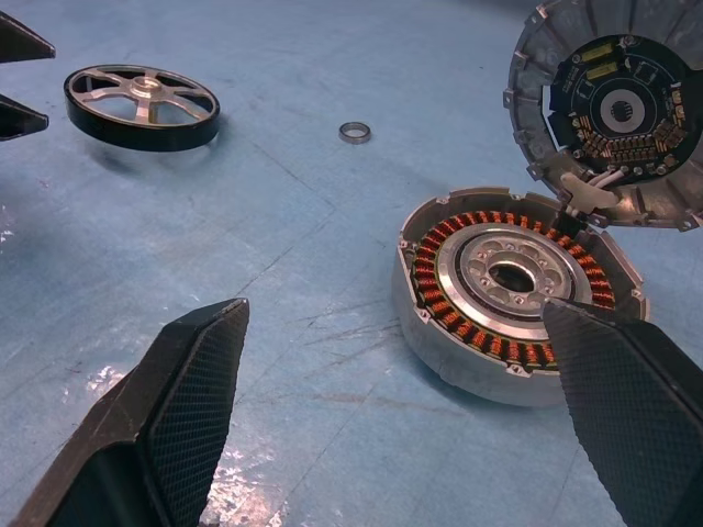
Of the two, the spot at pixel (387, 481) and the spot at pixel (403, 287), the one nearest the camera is the spot at pixel (387, 481).
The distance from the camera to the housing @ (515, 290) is 17.7 cm.
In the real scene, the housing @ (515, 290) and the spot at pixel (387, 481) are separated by 8.9 cm, point to point.
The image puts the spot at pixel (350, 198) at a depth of 25.5 cm.
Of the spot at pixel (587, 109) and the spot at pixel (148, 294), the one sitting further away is the spot at pixel (148, 294).
